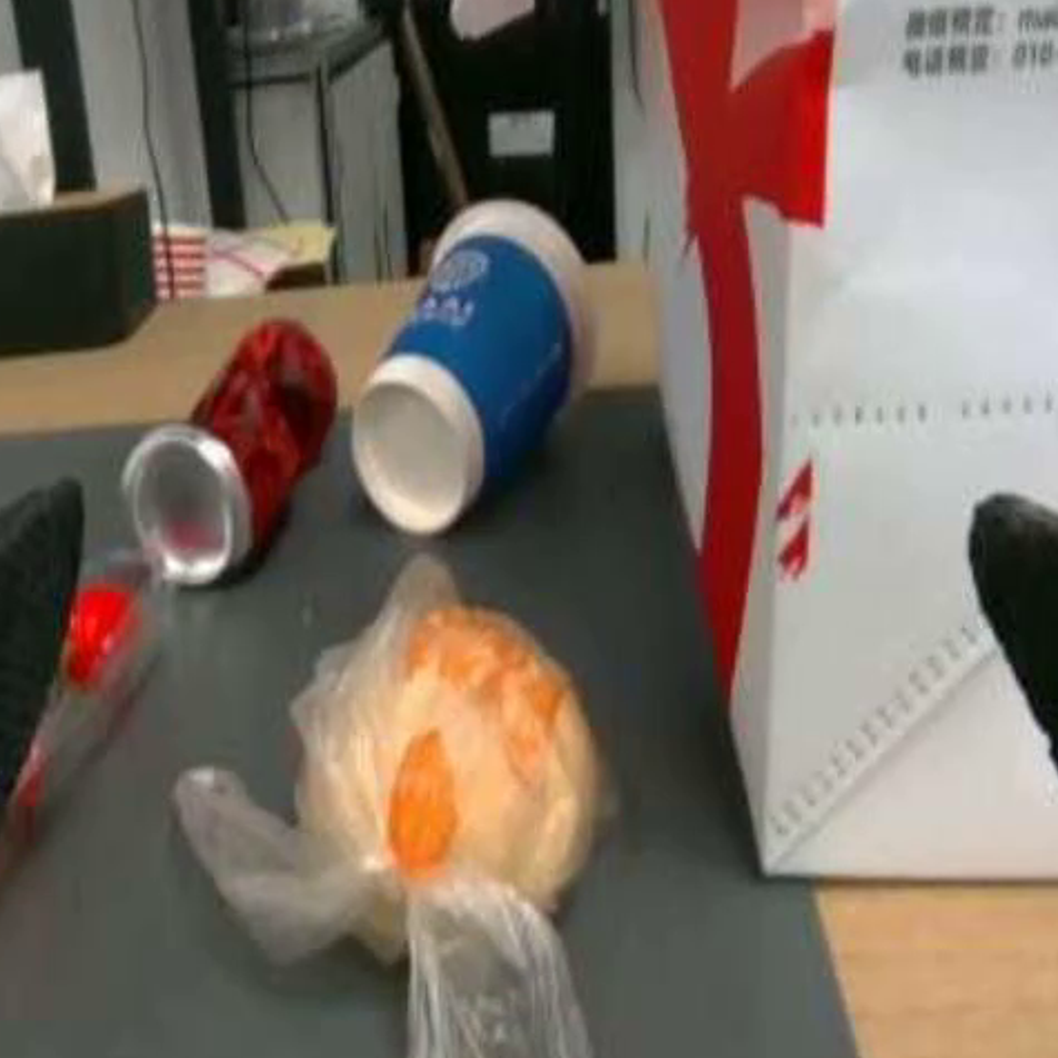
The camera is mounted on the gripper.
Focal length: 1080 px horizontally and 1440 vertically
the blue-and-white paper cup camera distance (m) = 0.474
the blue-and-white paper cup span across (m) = 0.082
